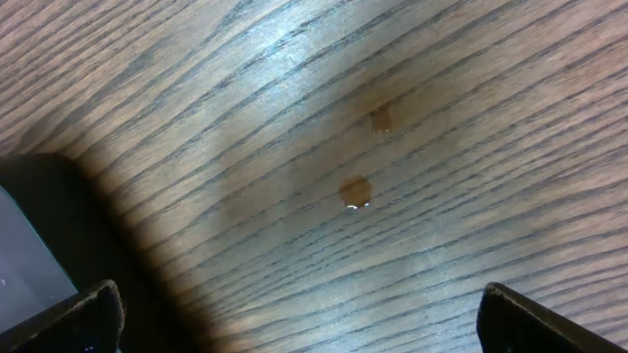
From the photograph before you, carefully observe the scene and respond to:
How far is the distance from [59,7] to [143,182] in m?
0.077

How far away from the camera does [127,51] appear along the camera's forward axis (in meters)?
0.144

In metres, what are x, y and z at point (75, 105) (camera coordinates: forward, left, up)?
(0.151, 0.101, 0.030)

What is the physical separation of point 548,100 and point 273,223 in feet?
0.381

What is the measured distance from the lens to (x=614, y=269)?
0.512 ft

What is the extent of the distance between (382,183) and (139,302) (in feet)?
0.371

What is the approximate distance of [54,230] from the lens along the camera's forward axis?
0.422 ft

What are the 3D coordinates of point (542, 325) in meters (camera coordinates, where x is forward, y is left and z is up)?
(0.074, -0.044, -0.029)

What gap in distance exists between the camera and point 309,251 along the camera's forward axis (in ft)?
0.535

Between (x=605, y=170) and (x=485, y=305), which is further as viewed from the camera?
(x=605, y=170)

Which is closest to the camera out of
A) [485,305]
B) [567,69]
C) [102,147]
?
[485,305]

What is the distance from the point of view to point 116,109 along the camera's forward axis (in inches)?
5.93

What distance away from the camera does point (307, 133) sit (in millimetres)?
148

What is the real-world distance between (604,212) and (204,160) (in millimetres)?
161

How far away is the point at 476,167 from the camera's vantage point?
5.82 inches

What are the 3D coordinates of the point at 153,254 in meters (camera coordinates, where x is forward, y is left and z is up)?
(0.169, 0.074, -0.036)

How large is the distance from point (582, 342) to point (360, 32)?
11.1cm

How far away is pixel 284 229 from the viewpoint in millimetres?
161

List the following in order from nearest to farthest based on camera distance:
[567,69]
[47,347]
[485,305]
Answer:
[47,347]
[485,305]
[567,69]

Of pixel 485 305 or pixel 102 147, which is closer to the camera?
pixel 485 305

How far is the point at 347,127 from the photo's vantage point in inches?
5.77

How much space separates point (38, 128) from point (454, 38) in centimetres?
17.4
